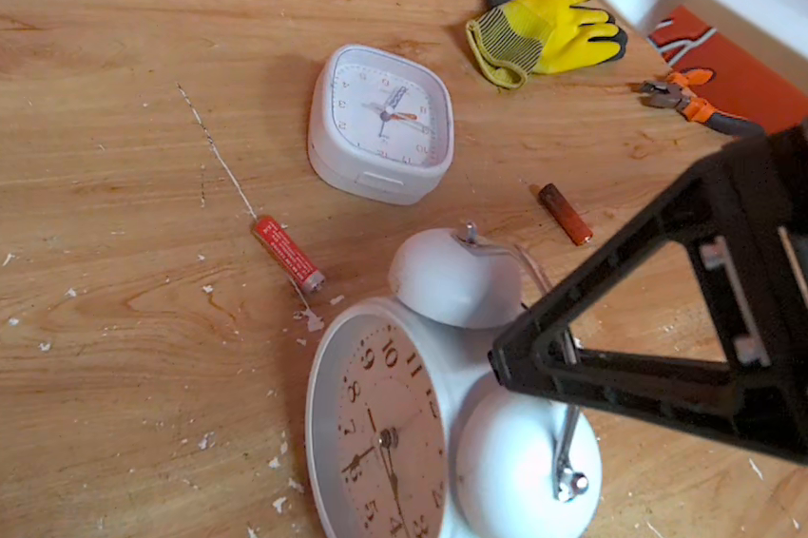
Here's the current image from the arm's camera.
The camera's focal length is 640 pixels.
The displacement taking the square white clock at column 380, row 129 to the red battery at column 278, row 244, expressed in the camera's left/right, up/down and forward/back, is 0.058 meters to the left, 0.068 meters down and 0.059 meters back.
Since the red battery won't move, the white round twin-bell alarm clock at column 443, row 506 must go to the left in the image to meet it.
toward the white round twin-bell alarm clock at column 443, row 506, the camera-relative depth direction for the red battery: closer
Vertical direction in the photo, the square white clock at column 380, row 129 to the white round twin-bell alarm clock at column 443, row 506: down.
